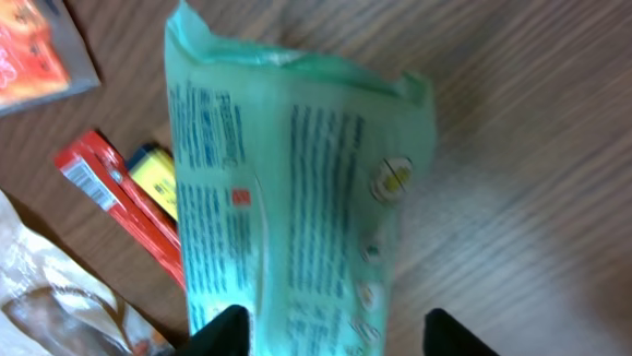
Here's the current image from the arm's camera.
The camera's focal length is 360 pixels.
Prompt: Suppose the lens is sharp at the distance of the yellow highlighter at <150, 164>. Is the teal packet at <305, 135> blurry from being behind the focus or in front of the focus?
A) behind the focus
B) in front of the focus
Response: B

Prompt: If this photo were rotated 90 degrees counterclockwise, would the teal packet at <305, 135> be above or below the yellow highlighter at <150, 164>?
A) above
B) below
Response: A

Prompt: After turning the image 90 degrees counterclockwise, is the yellow highlighter at <150, 164> below or above the teal packet at <305, 135>?
A) below
B) above
Response: A

Prompt: Consider two claims. First: the teal packet at <305, 135> is farther from the lens than the yellow highlighter at <150, 164>. Second: the yellow highlighter at <150, 164> is farther from the lens than the teal packet at <305, 135>. Which one is wrong, the second claim or the first claim?
A) the second claim
B) the first claim
Response: B

